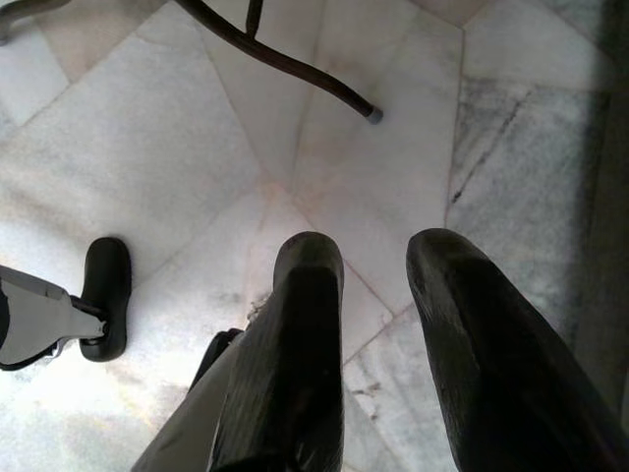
Input: Give me the range from the camera to point (137,215). Tell me briefly.
Output: The depth is 64.7 centimeters.
Input: What's the spatial distance between point (123,62) and point (84,366)? Tell me briefly.
Output: Best guess: 49.9 centimeters.
Input: Give me the depth of point (208,274). Tell me briefly.
Output: Its depth is about 64.8 centimeters.
Input: Depth reading at point (131,442)? Tell me briefly.
Output: 64.3 centimeters or so.
Input: Please estimate how far point (58,189) lies from point (135,322). Tell me briefly.
Output: The distance is about 25.0 centimeters.
Input: What's the camera's distance to point (135,322)? Tell me briefly.
Output: 64.4 centimeters or so.
Input: Checking: how far is point (84,366) from my camera right now? Tell me briefly.
Output: Close to 64.2 centimeters.
Input: Checking: how far is point (58,189) from my camera right now? Tell me briefly.
Output: The camera is 64.5 centimeters from point (58,189).
